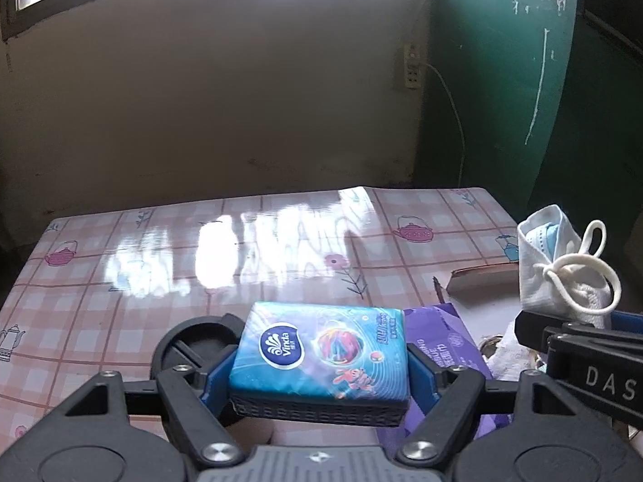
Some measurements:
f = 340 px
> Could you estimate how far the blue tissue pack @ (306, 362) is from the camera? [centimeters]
12.4
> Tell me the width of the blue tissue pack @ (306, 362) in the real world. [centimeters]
6.5
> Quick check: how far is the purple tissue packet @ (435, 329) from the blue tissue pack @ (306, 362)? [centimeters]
16.1
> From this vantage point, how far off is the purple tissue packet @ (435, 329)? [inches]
10.0
